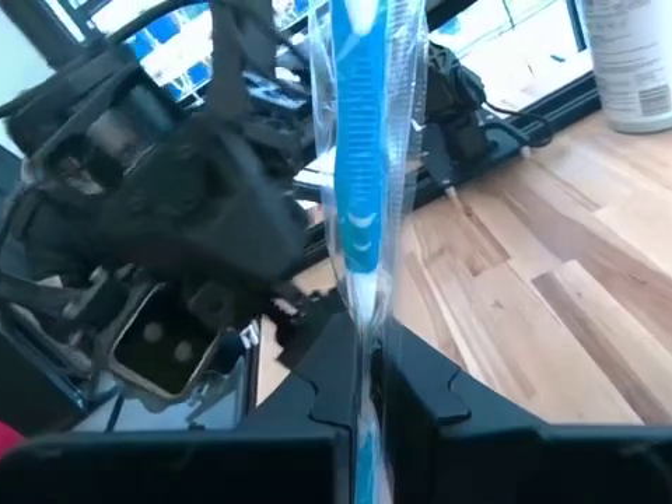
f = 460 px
The wrapped blue toothbrush at (x=360, y=154) closer than the point at (x=472, y=88)? Return a boolean.
=> true
How far is the wrapped blue toothbrush at (x=360, y=154) located from the point at (x=24, y=126)? (in inches)
=> My estimate is 5.5 in.
How far away from the viewer does the point at (x=24, y=126) sit? (in inches)
=> Somewhere near 6.3 in.
Estimate the true distance between the point at (x=352, y=174) and the point at (x=172, y=375). (in inches)
=> Looks like 5.9 in.
Assess if the point at (x=172, y=375) is at a larger distance from the camera than the point at (x=352, y=174). Return a boolean.
=> true
is the point at (x=56, y=403) nearer to camera compared to the point at (x=622, y=132)
Return a boolean.
=> false
